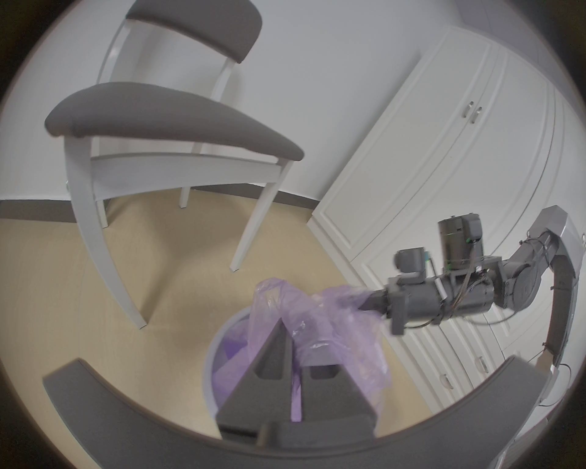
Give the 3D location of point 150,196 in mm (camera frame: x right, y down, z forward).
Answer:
(-612, -169, 534)

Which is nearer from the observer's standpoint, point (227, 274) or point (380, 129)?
point (227, 274)

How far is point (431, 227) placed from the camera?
20.44 inches

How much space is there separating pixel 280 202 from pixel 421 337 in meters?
1.111

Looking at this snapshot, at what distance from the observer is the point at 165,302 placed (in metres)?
0.333

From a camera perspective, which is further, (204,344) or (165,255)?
(165,255)

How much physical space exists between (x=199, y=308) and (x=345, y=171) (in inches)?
35.88

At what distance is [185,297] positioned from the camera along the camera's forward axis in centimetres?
37.7

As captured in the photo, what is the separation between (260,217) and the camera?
410 mm

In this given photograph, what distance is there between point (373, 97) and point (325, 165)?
581 mm

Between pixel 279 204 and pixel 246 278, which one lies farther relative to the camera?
pixel 279 204

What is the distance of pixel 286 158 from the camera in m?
0.272

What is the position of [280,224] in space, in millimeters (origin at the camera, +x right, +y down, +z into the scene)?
(-67, -60, 903)

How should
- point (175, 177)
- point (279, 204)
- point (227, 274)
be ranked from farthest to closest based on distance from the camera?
point (279, 204) → point (227, 274) → point (175, 177)

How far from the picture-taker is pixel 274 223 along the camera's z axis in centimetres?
88.1

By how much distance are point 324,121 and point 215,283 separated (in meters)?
0.965

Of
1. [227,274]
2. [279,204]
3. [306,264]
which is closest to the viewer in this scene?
[227,274]

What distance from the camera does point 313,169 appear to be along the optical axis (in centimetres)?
101.2

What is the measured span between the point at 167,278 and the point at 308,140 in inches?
36.62

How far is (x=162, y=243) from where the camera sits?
442 millimetres

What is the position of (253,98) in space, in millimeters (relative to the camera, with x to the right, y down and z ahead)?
(-166, -595, 546)

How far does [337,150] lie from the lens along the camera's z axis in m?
0.977

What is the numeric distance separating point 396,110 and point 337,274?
92.8cm
